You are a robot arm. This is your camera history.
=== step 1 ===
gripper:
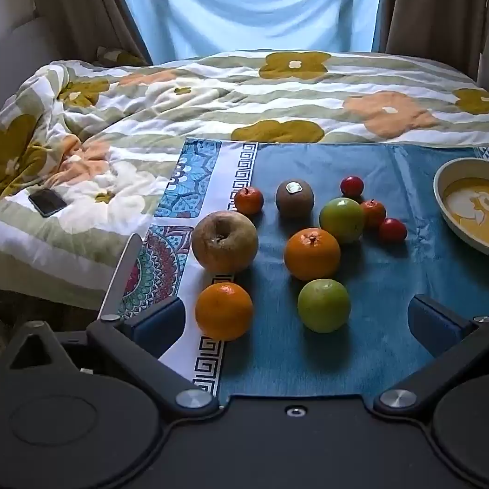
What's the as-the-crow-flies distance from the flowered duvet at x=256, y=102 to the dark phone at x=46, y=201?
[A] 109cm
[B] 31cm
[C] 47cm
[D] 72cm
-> D
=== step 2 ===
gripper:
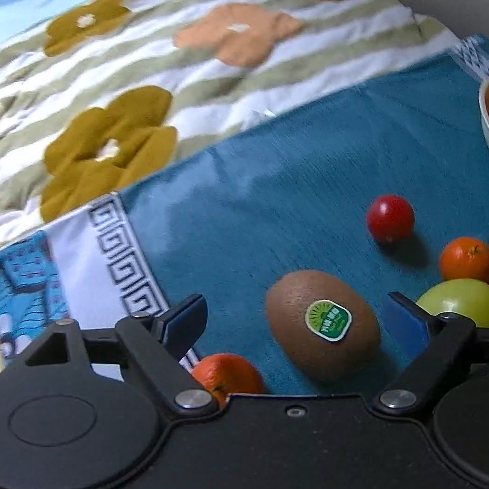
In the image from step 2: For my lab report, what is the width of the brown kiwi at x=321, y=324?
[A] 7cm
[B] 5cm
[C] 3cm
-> B
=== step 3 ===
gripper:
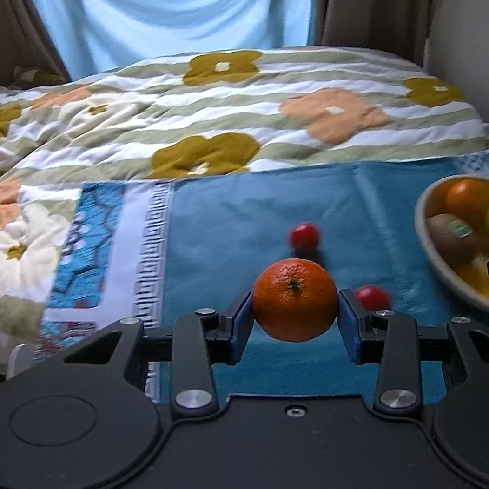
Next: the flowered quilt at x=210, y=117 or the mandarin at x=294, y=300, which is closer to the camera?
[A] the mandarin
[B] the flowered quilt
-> A
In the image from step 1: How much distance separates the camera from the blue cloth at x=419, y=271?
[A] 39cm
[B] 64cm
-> A
